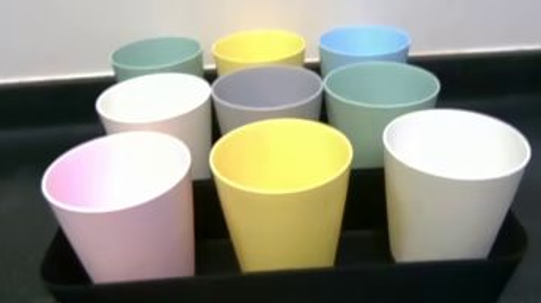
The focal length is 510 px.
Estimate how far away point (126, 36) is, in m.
0.49
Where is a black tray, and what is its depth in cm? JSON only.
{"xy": [370, 284], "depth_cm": 27.9}
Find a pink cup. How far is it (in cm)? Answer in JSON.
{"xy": [115, 184], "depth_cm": 30.5}
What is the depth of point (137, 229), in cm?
25.5
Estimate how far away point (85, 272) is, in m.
0.31
